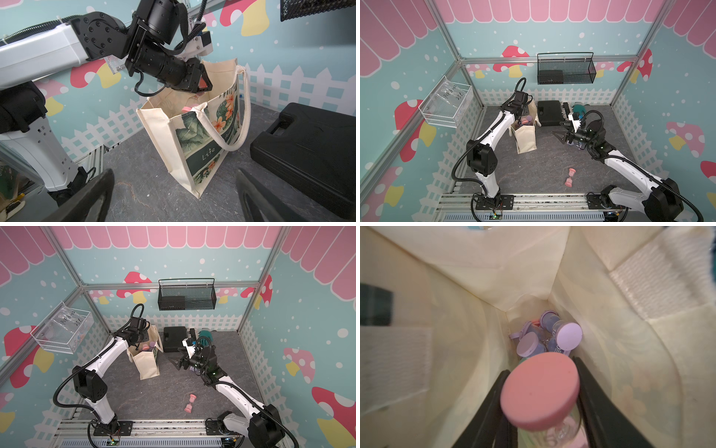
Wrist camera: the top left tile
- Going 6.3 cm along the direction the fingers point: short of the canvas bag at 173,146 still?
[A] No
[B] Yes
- B
